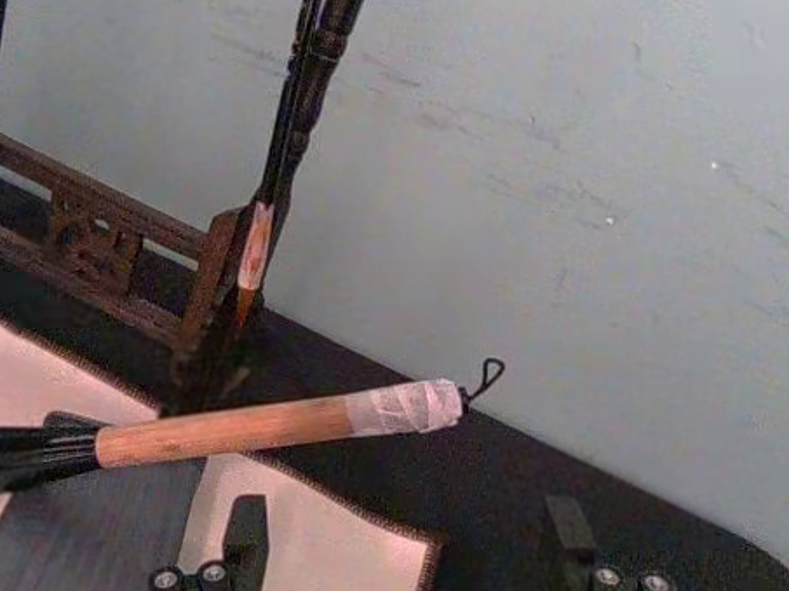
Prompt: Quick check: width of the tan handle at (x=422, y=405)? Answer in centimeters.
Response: 1.3 cm.

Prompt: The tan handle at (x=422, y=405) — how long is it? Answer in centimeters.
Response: 11.5 cm.

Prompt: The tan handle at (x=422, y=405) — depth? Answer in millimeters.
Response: 205 mm.

